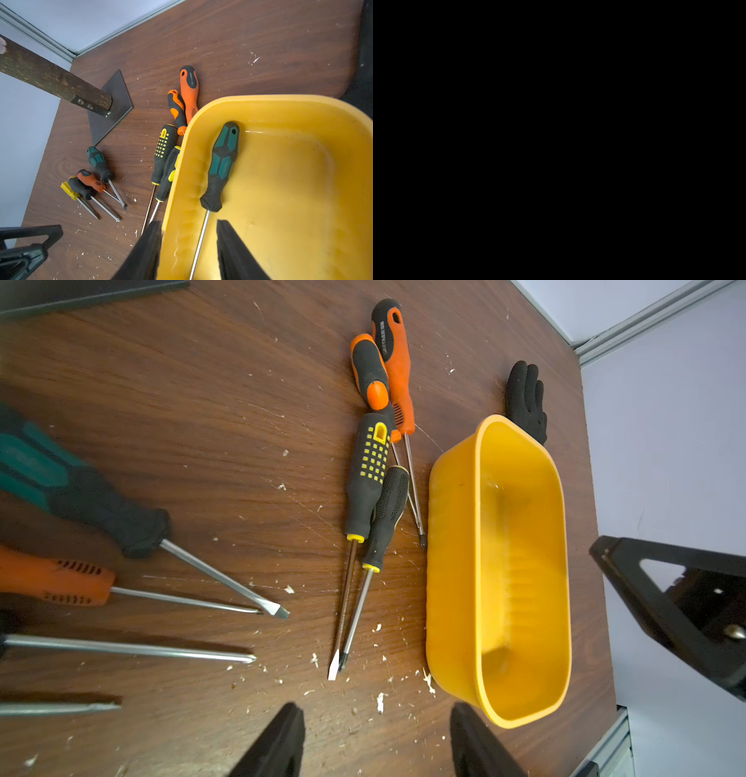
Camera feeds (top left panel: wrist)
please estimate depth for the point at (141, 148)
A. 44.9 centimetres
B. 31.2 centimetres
B

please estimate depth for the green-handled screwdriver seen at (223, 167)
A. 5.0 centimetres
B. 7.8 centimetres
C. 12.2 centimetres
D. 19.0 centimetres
D

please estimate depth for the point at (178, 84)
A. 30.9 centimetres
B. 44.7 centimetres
A

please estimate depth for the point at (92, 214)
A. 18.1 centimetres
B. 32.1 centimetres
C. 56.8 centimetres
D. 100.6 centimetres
B

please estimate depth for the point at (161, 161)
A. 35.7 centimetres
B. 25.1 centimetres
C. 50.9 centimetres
B

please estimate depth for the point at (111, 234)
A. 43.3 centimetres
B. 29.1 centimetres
B

